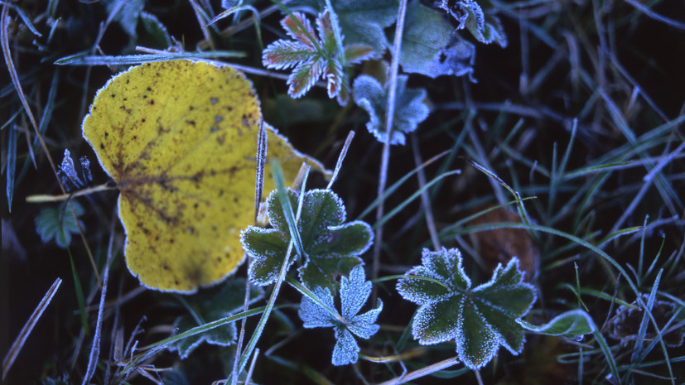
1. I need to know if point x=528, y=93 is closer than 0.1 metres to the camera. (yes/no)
No
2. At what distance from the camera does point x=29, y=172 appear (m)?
0.16 metres
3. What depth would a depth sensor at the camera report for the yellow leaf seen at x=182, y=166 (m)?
0.15 metres
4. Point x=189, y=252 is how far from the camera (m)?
0.15 metres
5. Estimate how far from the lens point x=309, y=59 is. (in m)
0.14 metres
